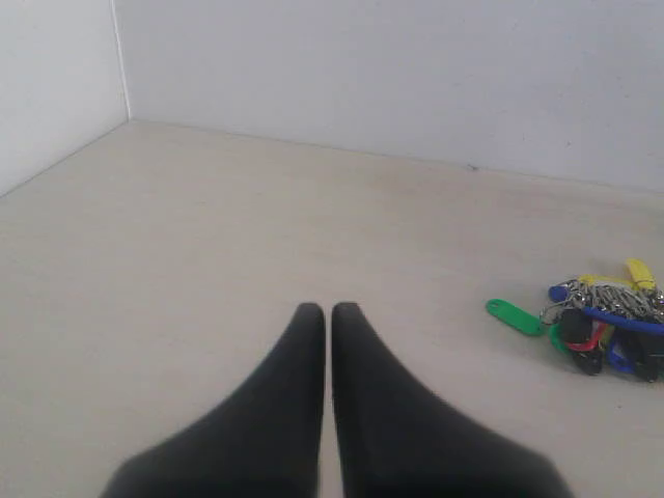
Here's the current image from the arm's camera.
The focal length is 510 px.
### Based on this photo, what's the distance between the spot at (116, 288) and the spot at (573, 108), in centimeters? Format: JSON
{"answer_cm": 55}

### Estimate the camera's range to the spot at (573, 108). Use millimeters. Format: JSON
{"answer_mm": 632}

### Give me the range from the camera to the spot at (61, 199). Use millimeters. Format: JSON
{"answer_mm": 561}

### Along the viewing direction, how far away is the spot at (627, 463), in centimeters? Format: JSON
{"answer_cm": 32}

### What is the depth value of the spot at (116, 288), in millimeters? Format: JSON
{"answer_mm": 434}

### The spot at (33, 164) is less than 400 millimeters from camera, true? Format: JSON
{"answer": false}

